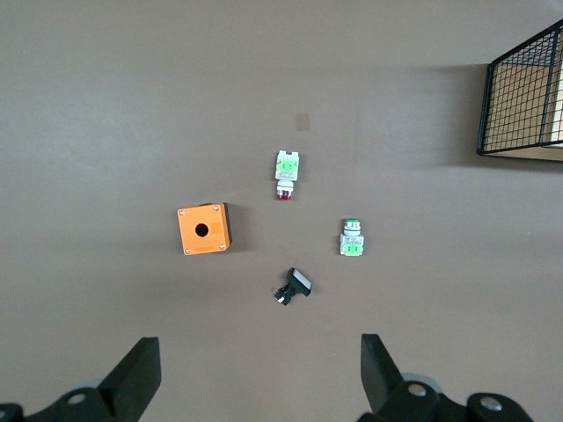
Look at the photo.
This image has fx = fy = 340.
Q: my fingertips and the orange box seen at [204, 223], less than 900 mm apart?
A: Yes.
